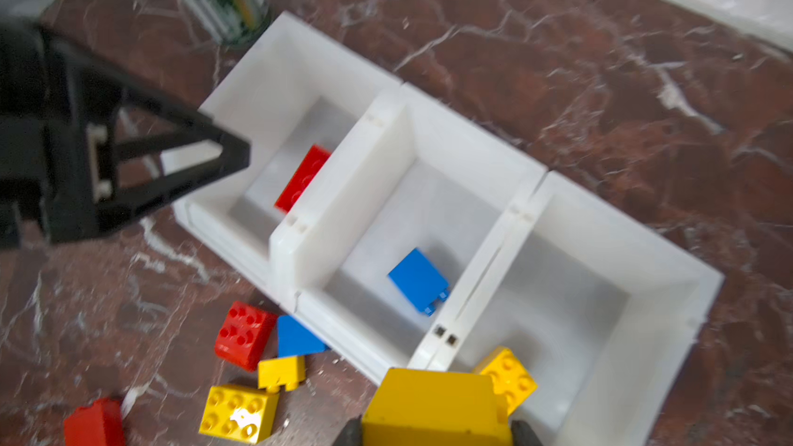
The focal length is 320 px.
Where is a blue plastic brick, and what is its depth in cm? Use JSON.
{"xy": [417, 279], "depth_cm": 24.8}
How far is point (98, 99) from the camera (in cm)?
11.6
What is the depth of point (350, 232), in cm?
26.5
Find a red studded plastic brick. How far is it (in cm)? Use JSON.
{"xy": [248, 326], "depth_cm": 26.3}
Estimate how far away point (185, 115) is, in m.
0.148
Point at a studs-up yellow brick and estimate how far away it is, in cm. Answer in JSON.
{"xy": [239, 413], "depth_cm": 24.7}
